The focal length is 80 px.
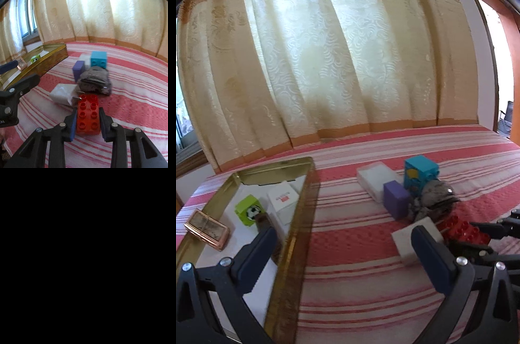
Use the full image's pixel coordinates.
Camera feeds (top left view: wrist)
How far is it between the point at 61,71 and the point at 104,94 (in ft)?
0.465

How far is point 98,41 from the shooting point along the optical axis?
1.355ft

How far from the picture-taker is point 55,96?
0.127 metres

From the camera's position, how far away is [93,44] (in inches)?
15.71

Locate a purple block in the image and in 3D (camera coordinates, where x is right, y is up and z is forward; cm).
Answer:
(79, 69), at (-0.9, 2.8, 15.7)

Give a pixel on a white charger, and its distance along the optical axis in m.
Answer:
[63, 94], 0.125 m

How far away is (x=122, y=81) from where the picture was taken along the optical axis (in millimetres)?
175

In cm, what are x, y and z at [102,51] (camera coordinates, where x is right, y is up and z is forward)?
(7.7, 14.5, 32.1)

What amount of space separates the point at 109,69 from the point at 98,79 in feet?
0.357

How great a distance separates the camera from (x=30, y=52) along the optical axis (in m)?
0.310

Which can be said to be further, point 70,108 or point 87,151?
point 70,108

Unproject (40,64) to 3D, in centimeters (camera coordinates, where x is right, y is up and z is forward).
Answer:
(-12.7, 5.8, 20.2)

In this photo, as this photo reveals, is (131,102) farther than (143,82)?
No

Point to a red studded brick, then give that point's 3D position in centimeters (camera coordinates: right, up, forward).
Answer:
(88, 114), at (0.6, -4.0, 10.2)

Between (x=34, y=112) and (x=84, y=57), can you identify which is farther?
(x=84, y=57)

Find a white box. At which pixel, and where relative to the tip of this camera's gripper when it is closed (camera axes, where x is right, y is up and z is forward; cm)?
[85,58], offset (-0.3, 11.9, 9.7)

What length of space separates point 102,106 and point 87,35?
1.431 ft

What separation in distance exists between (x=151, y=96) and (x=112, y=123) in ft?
0.465

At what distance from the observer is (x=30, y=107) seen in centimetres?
14.1

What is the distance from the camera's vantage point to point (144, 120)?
9.9 cm

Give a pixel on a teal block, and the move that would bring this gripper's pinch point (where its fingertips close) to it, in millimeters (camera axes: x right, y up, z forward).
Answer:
(99, 59), offset (19, 88, 8)

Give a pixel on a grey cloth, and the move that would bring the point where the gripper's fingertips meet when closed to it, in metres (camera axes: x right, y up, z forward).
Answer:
(94, 80), offset (0.009, 0.050, -0.004)

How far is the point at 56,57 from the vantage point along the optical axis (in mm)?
248
